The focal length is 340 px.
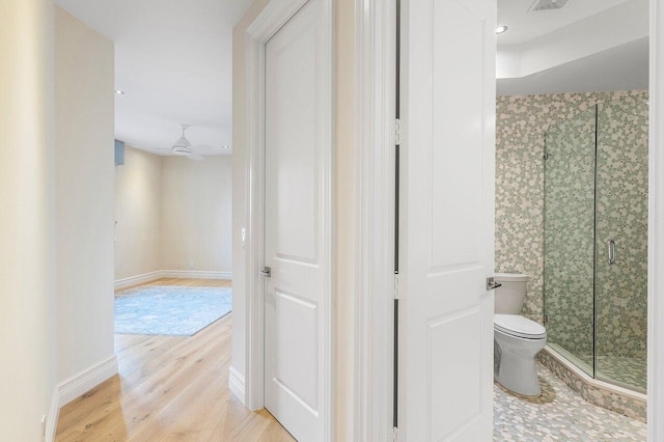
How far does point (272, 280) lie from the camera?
2.00m

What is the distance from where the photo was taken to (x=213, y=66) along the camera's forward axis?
10.2 ft

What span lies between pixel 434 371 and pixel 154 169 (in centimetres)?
698

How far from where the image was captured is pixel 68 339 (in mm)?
2217

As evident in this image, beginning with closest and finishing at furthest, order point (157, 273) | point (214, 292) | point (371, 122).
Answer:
point (371, 122)
point (214, 292)
point (157, 273)

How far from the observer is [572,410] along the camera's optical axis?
2.19 meters

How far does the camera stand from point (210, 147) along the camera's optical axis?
5008 mm

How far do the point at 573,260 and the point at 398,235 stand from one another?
8.00ft

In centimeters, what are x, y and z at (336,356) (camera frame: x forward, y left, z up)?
(144, -2, -58)

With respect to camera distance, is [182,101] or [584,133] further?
[182,101]

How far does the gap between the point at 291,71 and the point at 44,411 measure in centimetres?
205

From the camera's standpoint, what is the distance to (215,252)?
23.0 ft

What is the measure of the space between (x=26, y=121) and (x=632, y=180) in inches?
157

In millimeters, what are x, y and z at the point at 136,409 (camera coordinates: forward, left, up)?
(2100, 1215, -1169)

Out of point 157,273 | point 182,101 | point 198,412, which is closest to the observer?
point 198,412

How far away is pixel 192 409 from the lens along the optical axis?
2102mm

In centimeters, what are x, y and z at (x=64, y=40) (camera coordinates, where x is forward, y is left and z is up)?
(221, 175, 118)

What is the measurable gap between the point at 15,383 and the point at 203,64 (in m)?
2.78

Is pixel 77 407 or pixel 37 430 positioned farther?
pixel 77 407

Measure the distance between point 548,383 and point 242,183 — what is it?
106 inches

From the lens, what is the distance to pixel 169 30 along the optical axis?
2.50m

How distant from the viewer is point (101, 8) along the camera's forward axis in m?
2.20

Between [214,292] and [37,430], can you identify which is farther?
[214,292]
